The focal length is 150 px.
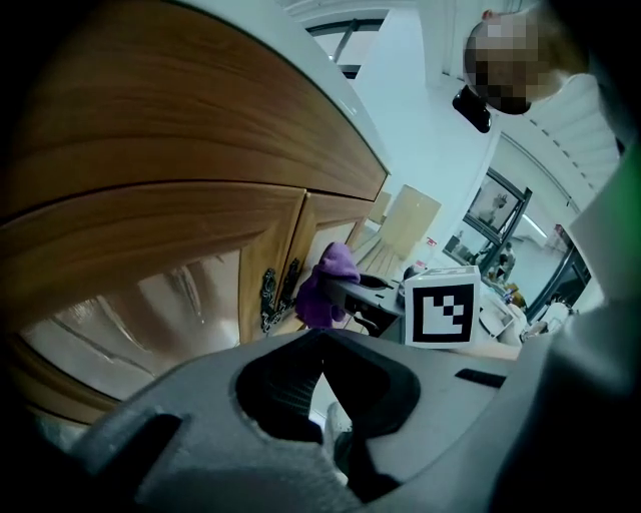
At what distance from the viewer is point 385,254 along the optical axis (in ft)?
5.963

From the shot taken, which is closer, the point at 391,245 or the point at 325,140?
the point at 325,140

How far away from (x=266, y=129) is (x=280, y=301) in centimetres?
20.5

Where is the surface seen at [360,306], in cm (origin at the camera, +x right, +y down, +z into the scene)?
(4.6, 6.0, 16.4)

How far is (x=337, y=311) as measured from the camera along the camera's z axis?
0.741 feet

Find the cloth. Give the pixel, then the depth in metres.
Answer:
[317,304], 0.216 metres

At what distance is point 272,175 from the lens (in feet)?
0.299

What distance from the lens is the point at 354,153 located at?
6.04 inches

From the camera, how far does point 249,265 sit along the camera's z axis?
12.4 cm

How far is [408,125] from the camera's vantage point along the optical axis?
1628 mm

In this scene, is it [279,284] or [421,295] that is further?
[279,284]

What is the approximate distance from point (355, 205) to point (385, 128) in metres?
2.568

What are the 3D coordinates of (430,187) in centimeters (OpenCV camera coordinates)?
(157.4, -93.5, 177.2)

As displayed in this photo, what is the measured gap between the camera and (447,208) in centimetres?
172.1

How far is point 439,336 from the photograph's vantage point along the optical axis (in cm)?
10.1

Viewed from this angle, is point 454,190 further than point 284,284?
Yes

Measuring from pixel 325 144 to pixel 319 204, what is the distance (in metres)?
0.062

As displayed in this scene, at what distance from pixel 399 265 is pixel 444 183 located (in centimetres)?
134.7
